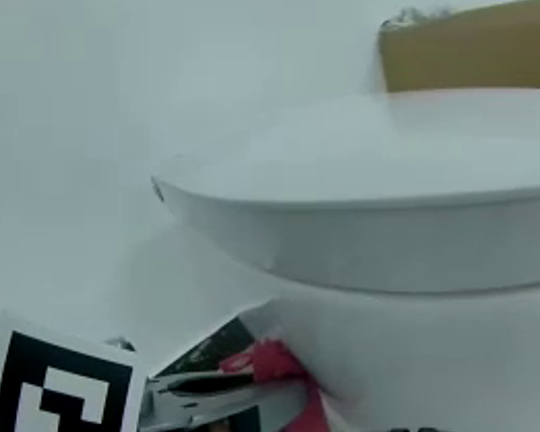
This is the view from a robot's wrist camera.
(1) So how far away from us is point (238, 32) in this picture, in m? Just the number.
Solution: 0.705
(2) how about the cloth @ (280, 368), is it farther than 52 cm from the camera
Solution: nope
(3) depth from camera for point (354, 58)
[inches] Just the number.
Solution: 32.7
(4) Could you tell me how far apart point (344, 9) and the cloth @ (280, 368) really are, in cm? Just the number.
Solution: 89.2
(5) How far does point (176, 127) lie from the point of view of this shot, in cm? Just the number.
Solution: 68.9
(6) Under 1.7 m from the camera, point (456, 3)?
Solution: yep
